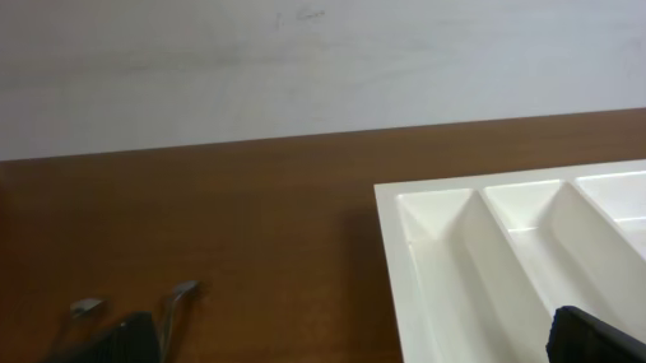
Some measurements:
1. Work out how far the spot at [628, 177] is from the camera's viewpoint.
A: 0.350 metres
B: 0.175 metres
A
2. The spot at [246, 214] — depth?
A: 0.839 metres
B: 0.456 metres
B
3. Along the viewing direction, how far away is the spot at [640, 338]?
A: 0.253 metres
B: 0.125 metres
A
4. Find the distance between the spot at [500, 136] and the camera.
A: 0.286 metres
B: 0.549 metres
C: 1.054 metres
B
